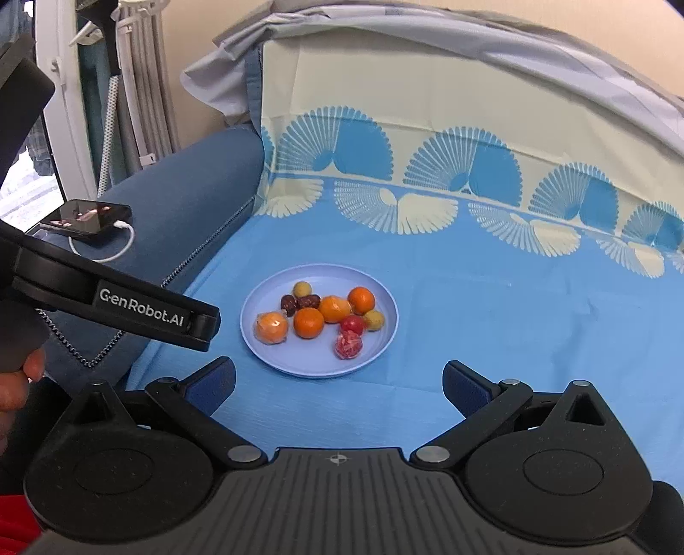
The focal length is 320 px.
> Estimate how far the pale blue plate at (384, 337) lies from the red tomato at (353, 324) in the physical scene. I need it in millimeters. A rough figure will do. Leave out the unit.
42
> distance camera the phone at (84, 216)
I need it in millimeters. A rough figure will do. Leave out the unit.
317
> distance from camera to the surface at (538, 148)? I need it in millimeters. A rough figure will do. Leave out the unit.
567
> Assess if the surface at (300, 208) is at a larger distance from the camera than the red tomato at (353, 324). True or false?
true
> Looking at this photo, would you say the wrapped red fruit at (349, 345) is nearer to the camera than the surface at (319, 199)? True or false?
true
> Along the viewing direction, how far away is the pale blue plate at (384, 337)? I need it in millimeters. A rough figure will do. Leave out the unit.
380
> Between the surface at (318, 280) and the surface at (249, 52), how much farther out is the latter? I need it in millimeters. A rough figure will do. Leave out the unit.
135
